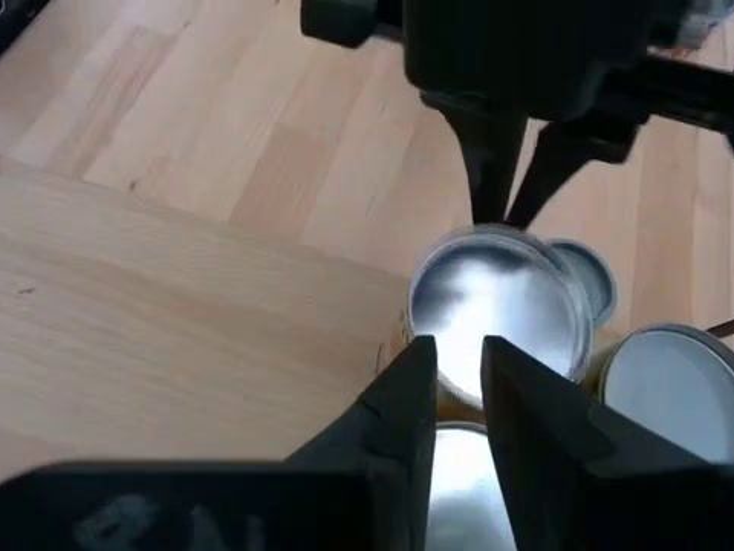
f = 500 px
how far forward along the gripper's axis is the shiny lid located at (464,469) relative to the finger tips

1.0 inches.

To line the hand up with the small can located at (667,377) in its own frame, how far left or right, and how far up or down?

Right by 3.3 inches / down by 1.8 inches.

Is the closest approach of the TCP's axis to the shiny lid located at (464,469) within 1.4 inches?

No.

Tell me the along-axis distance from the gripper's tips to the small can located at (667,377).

2.5 inches.

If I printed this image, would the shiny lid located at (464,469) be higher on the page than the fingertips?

No.

